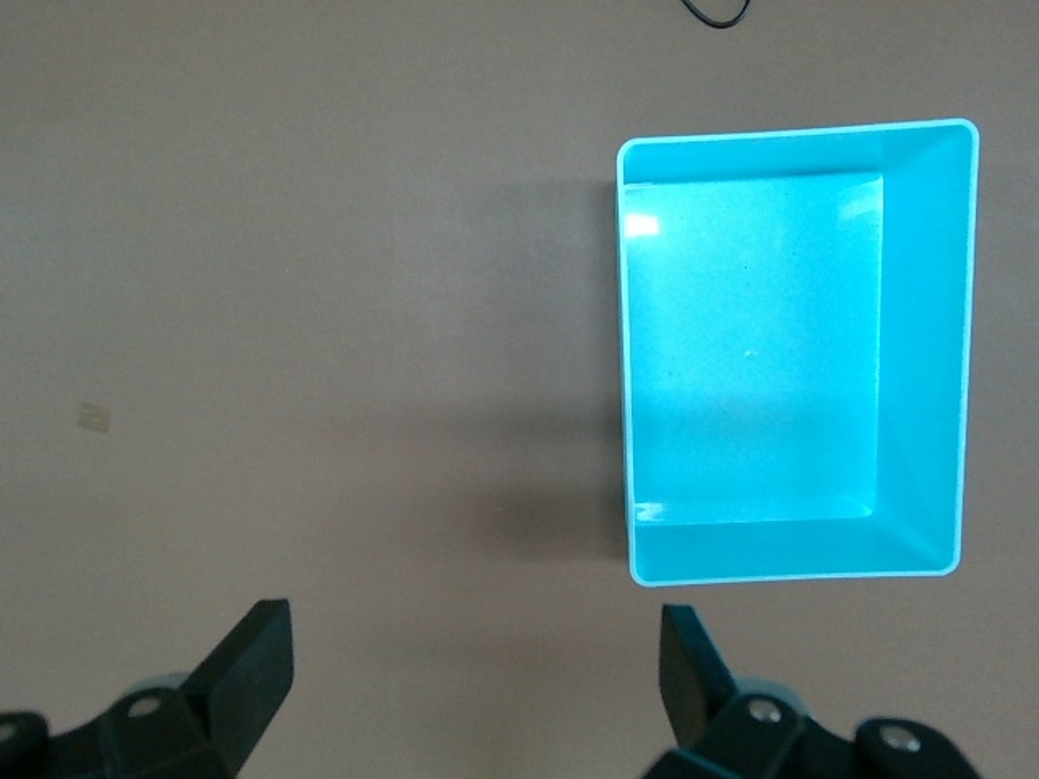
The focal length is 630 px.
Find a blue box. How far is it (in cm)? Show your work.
Position in the image: (926, 325)
Endpoints: (796, 132), (809, 578)
Size in pixels = √((809 − 796)² + (578 − 132)²) = 446 px
True size ≈ 31.9 cm
Distance = focal length × true size / size in pixels = 630 × 31.9 / 446 = 45.1 cm
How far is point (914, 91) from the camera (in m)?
0.506
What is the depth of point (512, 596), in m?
0.574
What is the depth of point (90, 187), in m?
0.542
